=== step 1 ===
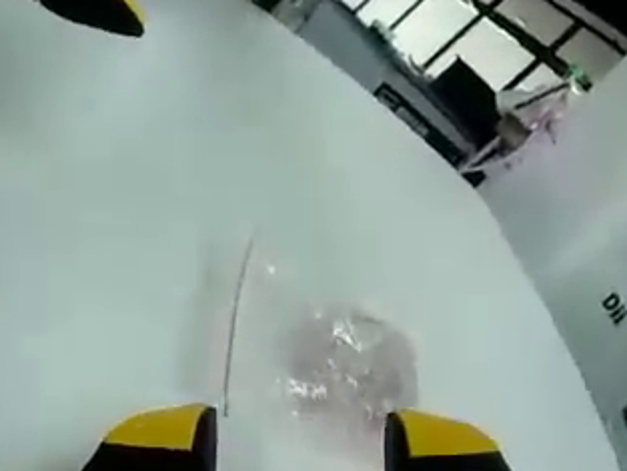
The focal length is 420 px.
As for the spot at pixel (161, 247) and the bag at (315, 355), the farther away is the bag at (315, 355).
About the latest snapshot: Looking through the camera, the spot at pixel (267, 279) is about 0.213 m away.
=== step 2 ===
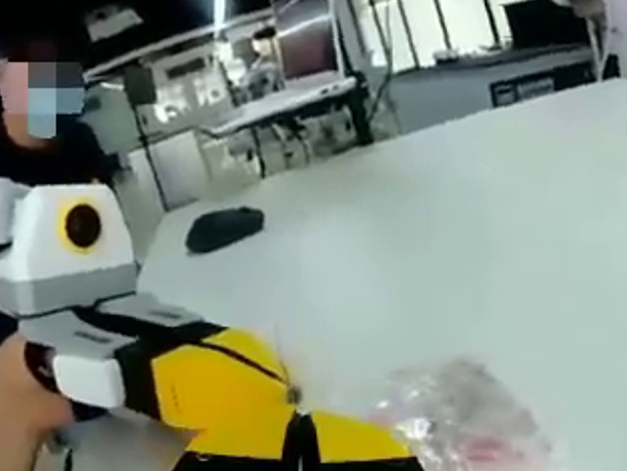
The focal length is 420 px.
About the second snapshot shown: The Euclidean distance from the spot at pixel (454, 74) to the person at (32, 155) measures 2.320 m.
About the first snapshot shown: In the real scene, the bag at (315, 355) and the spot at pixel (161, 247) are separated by 0.091 m, point to point.
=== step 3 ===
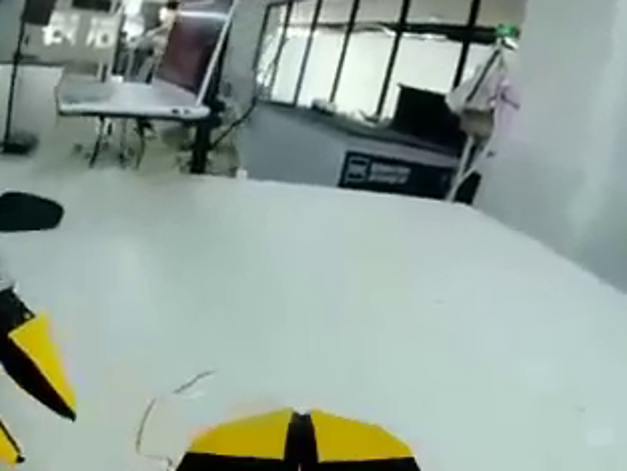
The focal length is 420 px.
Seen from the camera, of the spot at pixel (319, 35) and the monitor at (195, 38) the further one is the spot at pixel (319, 35).
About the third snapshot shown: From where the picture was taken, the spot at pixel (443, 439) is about 0.293 m away.
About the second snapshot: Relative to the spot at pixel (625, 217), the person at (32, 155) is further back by 0.390 m.
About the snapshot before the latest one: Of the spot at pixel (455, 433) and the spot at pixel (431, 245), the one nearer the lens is the spot at pixel (455, 433).
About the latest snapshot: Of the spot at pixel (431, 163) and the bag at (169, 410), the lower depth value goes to the bag at (169, 410).
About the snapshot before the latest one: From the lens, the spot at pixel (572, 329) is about 0.210 m away.
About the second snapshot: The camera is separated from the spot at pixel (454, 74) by 2.338 m.
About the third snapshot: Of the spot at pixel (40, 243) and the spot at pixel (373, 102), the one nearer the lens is the spot at pixel (40, 243).
